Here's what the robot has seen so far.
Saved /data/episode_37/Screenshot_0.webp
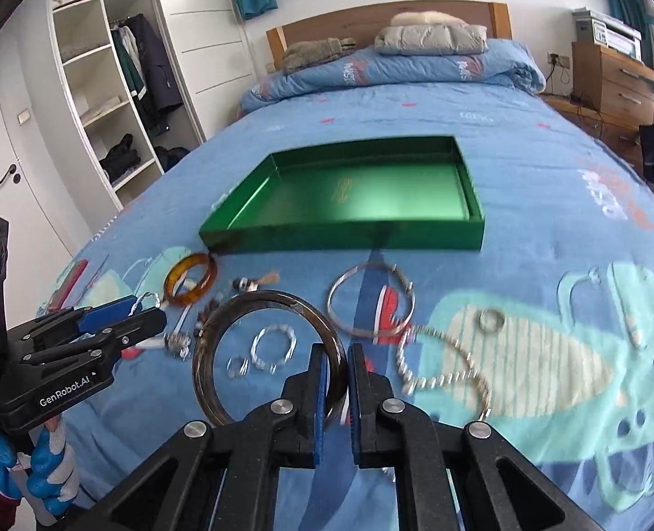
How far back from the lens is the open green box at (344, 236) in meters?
0.257
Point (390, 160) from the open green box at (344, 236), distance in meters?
0.202
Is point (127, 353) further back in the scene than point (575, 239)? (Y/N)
Y
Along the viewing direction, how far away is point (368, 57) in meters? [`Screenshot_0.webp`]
1.088
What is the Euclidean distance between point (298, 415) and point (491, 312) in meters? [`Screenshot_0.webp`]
0.172
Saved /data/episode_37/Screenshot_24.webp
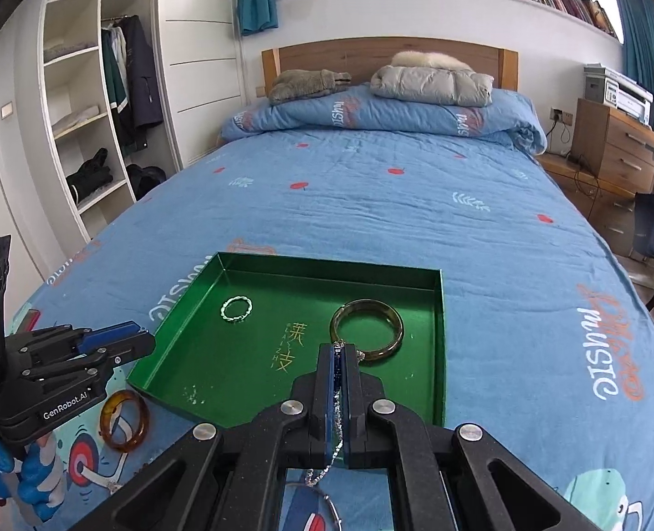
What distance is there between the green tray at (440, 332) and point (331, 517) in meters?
0.198
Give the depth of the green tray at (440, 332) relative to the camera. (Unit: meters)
0.255
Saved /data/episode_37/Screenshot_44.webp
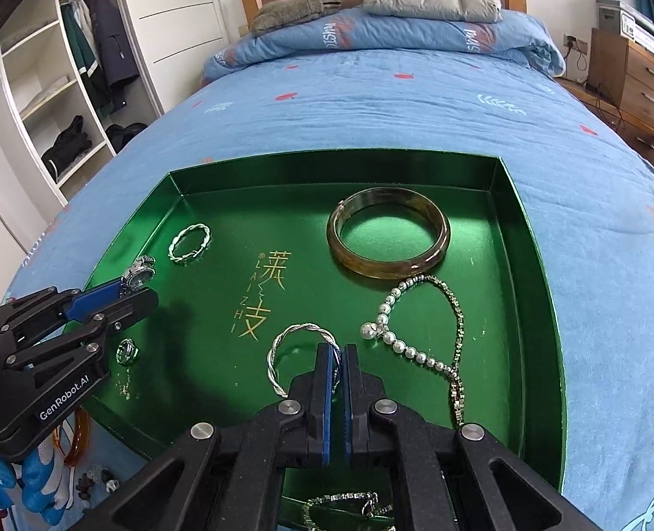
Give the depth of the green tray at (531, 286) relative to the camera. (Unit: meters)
0.114
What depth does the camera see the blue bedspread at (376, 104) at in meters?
0.364
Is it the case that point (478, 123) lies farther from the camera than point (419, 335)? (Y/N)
Y
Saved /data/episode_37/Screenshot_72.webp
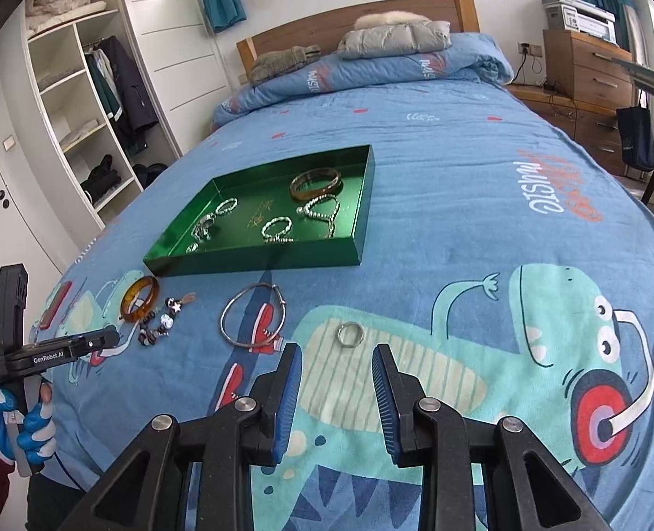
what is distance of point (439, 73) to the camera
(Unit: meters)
0.985
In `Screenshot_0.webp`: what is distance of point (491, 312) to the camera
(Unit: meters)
0.183
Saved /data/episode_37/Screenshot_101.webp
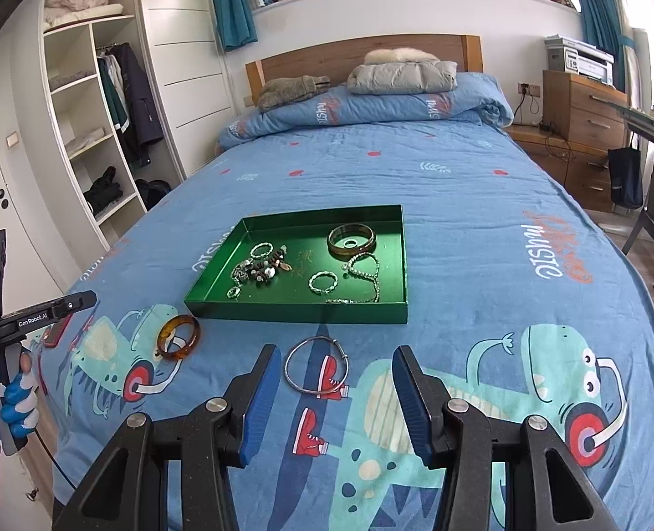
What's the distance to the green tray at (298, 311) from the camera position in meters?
0.324
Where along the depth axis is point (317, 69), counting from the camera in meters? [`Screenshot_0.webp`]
1.180
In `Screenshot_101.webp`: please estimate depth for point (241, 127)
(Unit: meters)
1.402
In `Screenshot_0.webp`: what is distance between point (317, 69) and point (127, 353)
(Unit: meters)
1.450
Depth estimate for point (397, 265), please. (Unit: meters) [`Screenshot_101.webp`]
0.382
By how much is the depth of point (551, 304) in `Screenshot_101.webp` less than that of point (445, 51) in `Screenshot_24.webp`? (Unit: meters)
0.862
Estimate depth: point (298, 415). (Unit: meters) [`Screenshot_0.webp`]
0.071
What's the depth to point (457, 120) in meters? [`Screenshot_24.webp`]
0.983
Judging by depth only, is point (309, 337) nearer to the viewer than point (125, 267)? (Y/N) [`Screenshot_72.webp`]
Y
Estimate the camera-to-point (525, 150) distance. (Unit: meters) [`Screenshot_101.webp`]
1.175
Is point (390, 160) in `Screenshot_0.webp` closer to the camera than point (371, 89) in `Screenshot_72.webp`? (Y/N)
Y
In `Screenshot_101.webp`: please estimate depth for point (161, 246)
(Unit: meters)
0.608
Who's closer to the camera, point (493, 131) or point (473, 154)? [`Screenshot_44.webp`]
point (473, 154)
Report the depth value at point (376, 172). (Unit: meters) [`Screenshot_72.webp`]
0.395
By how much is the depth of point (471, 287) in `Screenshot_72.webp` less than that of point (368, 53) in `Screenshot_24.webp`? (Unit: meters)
1.082
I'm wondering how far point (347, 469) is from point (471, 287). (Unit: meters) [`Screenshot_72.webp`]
0.167
